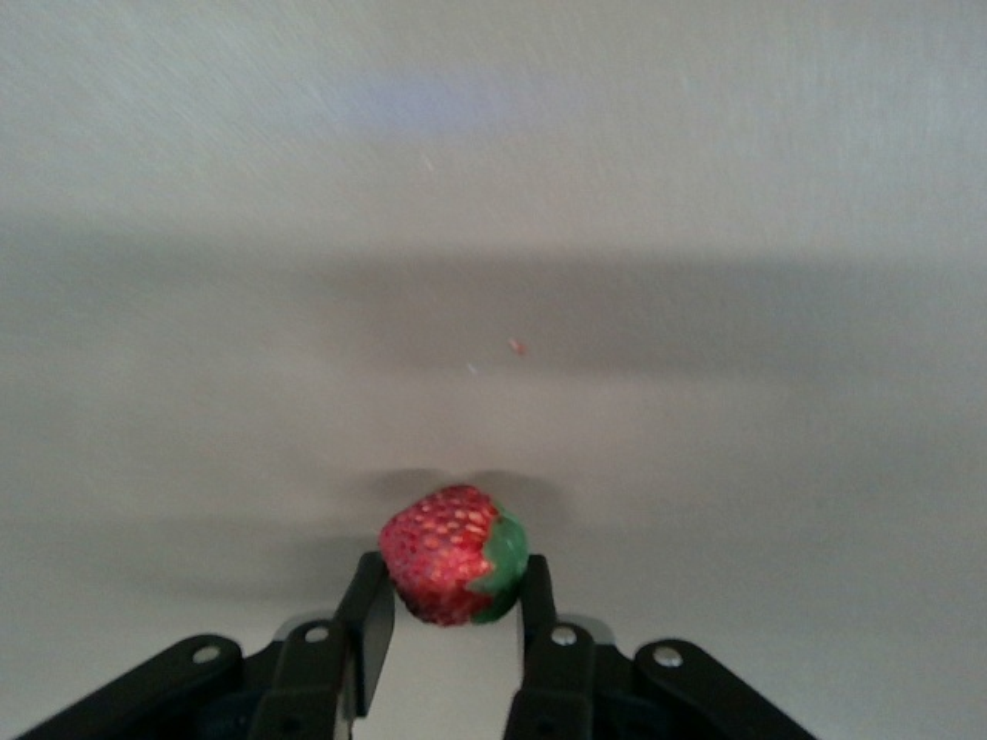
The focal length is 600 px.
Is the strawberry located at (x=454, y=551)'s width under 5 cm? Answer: yes
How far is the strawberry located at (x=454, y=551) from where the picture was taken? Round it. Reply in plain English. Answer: The distance between the lens and the strawberry located at (x=454, y=551) is 14 cm.
